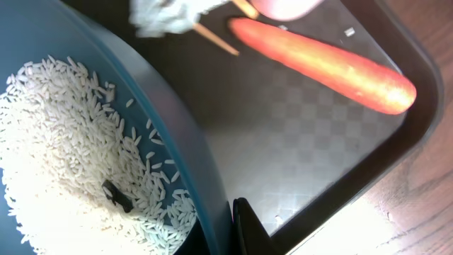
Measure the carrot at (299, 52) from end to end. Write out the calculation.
Physical size ≈ 14.1 cm
Edges: (229, 21), (412, 103)
Apparent size = √((412 - 229)² + (103 - 21)²) = 201 px
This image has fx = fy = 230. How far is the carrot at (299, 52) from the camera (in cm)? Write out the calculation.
Distance from the camera = focal length · physical size / apparent size = 230 · 14.1 / 201 = 16.1 cm
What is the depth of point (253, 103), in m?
0.183
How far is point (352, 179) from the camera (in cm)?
18.5
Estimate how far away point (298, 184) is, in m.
0.187
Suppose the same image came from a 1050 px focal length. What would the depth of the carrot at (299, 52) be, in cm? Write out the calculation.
Distance from the camera = focal length · physical size / apparent size = 1050 · 14.1 / 201 = 73.7 cm
